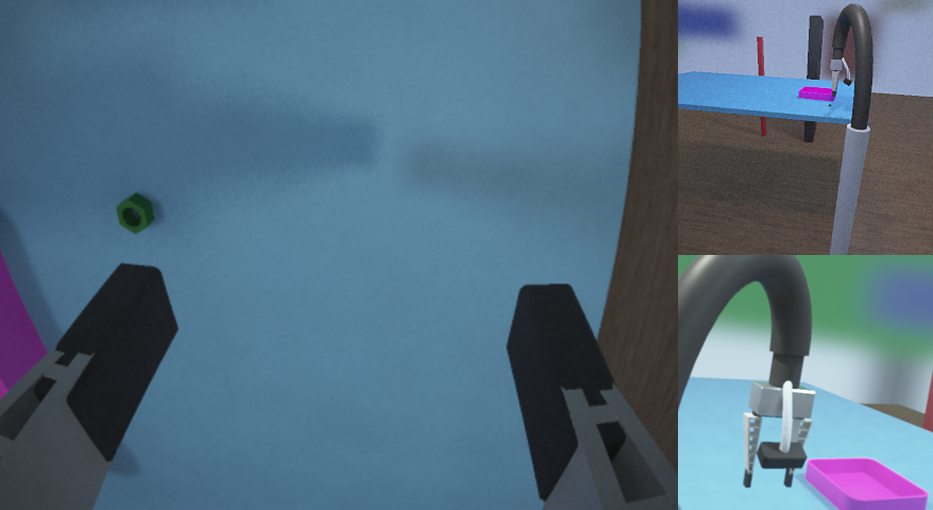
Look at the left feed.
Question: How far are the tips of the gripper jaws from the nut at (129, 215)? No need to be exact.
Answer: 12 centimeters.

